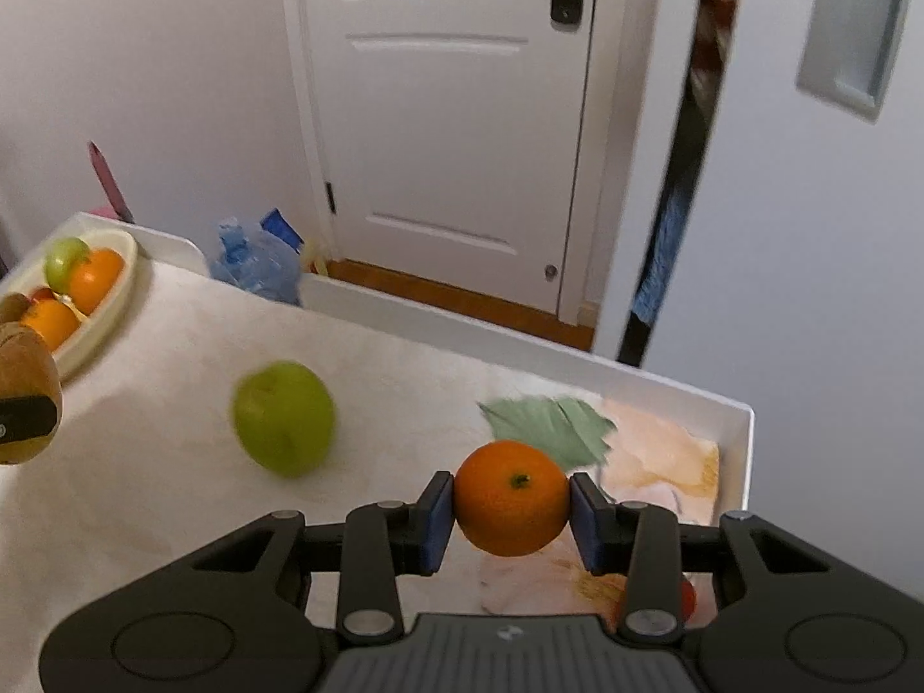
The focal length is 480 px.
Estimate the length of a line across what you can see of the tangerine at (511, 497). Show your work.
Actual size ≈ 3.4 cm
Edge pixels: (511, 440), (511, 556)
Size in the image = 556 - 440 = 116 px
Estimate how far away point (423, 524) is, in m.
0.099
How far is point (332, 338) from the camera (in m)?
0.280
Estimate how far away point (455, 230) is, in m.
1.305
